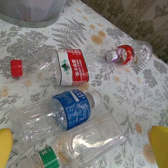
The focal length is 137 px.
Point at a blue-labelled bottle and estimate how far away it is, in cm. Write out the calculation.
Pixel: (66, 113)
Opposite edges: (51, 98), (63, 130)
Size in the image = √((63 − 51)² + (130 − 98)²) = 34 px
True size ≈ 5.4 cm
Depth = focal length × true size ÷ size in the image = 137 × 5.4 ÷ 34 = 21.8 cm
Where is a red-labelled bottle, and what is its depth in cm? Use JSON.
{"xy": [70, 67], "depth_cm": 28.5}
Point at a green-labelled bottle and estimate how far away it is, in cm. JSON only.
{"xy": [90, 140], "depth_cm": 20.5}
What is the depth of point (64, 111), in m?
0.21
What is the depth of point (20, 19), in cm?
32.4
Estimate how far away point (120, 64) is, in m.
0.41
